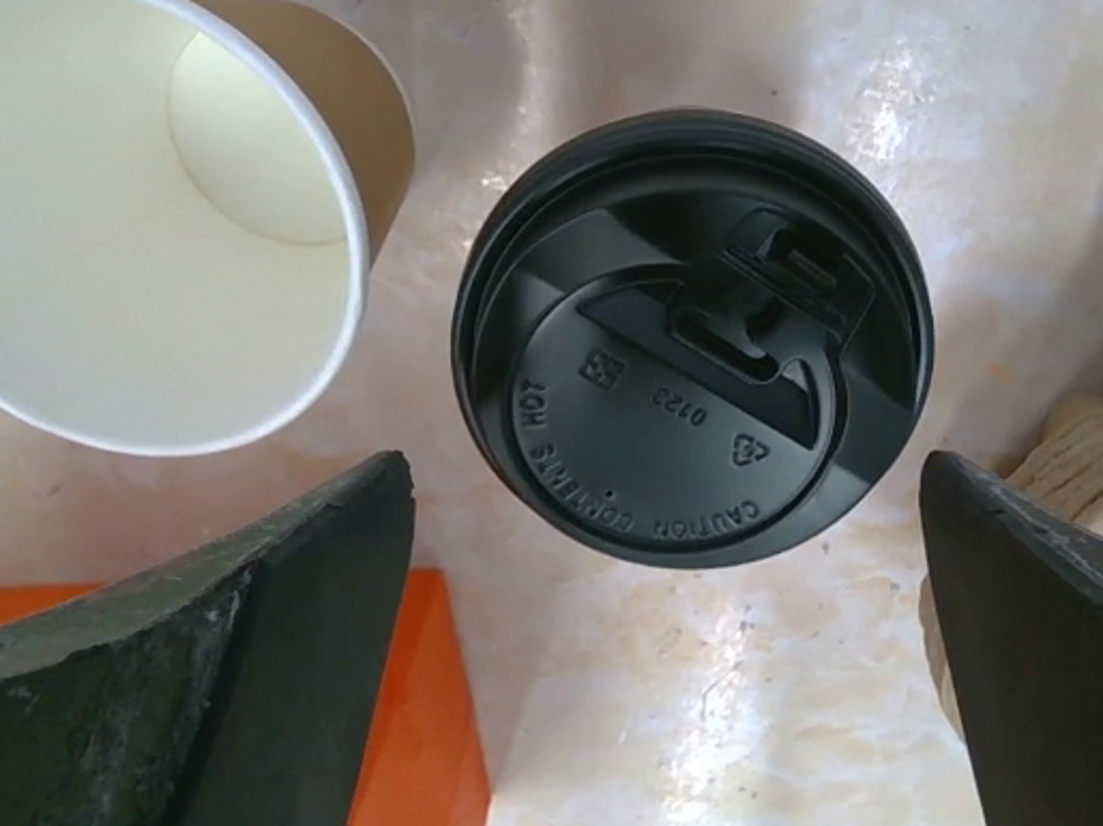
What does the black-lidded coffee cup measure across (centimeters)? No need to be exact. Answer in a sentence.
It's about 8 centimetres across.
So how far away from us is the black-lidded coffee cup in this picture (centimeters)? No need to be exact. Answer in a sentence.
It's roughly 16 centimetres from the lens.
